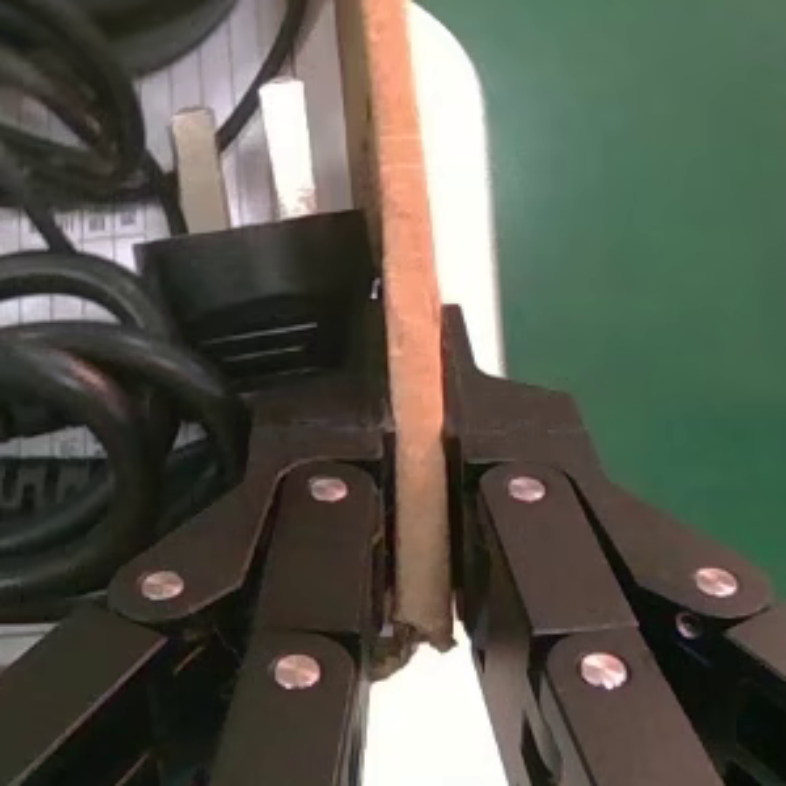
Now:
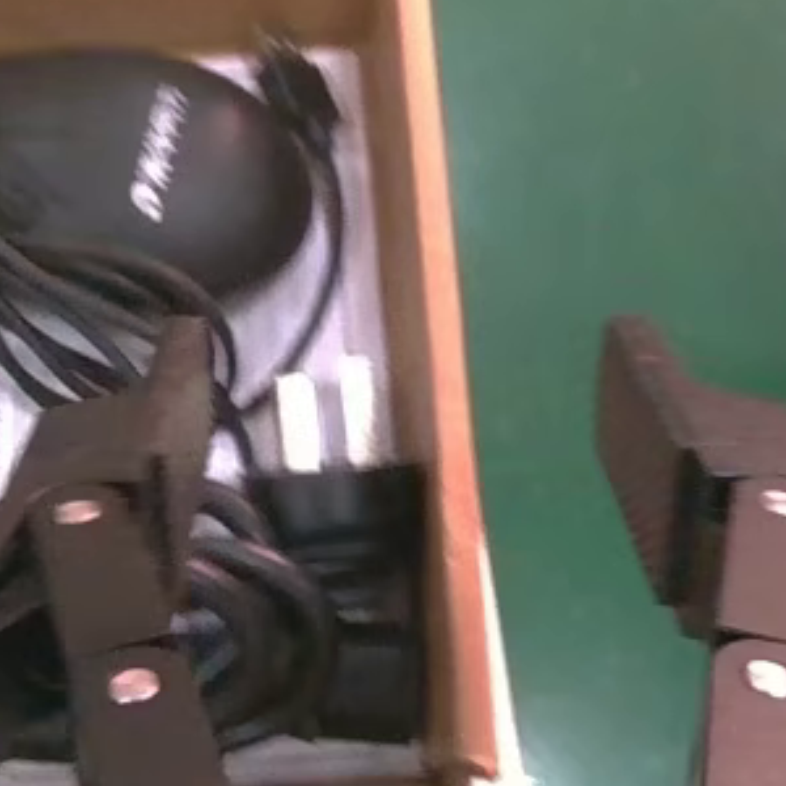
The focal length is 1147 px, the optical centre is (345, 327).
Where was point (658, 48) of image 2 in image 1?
[732, 100]
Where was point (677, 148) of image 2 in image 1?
[741, 198]
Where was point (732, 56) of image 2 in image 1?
out of view
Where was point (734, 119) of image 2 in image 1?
out of view
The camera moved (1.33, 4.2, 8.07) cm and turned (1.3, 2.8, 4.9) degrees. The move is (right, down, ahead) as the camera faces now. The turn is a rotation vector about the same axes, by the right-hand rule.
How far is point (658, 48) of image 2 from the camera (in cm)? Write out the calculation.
In image 1: (732, 100)
Lens distortion: small
With the camera's turn undone = (732, 100) rotated by (-1.3, -2.8, -4.9) degrees = (650, 101)
Parallax in y = 101 − 48 = 53 px
Pixels from centre = 101 − 327 = -226 px
Depth = (focal length × move down − pixels from centre × move ahead) ÷ parallax = (1147 × 4.2 − (-226) × 8.07) ÷ 53 = (4817.4 − (-1823.82)) ÷ 53 = 6641.22 ÷ 53 = 125.3 cm
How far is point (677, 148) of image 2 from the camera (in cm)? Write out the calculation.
In image 1: (741, 198)
Lens distortion: small
With the camera's turn undone = (741, 198) rotated by (-1.3, -2.8, -4.9) degrees = (667, 196)
Parallax in y = 196 − 148 = 48 px
Pixels from centre = 196 − 327 = -131 px
Depth = (focal length × move down − pixels from centre × move ahead) ÷ parallax = (1147 × 4.2 − (-131) × 8.07) ÷ 48 = (4817.4 − (-1057.17)) ÷ 48 = 5874.57 ÷ 48 = 122.4 cm
